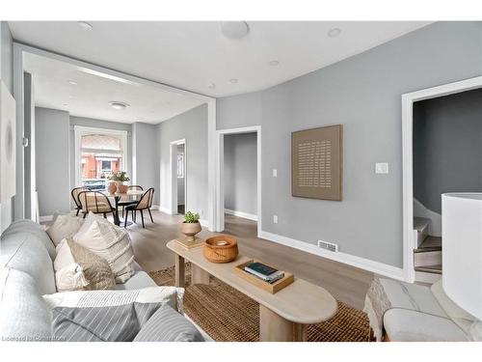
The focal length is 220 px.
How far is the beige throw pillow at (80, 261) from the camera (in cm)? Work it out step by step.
Edge pixels: (53, 267), (110, 267)
Physical size ≈ 33.1 cm
Size in pixels = 110 − 53 = 57 px
Distance from the camera = focal length × physical size ÷ size in pixels = 220 × 33.1 ÷ 57 = 127.8 cm
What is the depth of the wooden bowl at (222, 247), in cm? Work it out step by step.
Edge pixels: (203, 249), (238, 249)
Physical size ≈ 27.3 cm
Size in pixels = 238 − 203 = 35 px
Distance from the camera = focal length × physical size ÷ size in pixels = 220 × 27.3 ÷ 35 = 171.6 cm
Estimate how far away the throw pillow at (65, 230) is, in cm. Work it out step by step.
Edge pixels: (50, 238), (83, 218)
Physical size ≈ 30.8 cm
Size in pixels = √((83 − 50)² + (238 − 218)²) = 39 px
Distance from the camera = focal length × physical size ÷ size in pixels = 220 × 30.8 ÷ 39 = 173.7 cm
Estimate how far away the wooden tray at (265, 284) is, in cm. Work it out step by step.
Edge pixels: (235, 266), (288, 285)
Physical size ≈ 35.6 cm
Size in pixels = √((288 − 235)² + (285 − 266)²) = 56 px
Distance from the camera = focal length × physical size ÷ size in pixels = 220 × 35.6 ÷ 56 = 139.9 cm
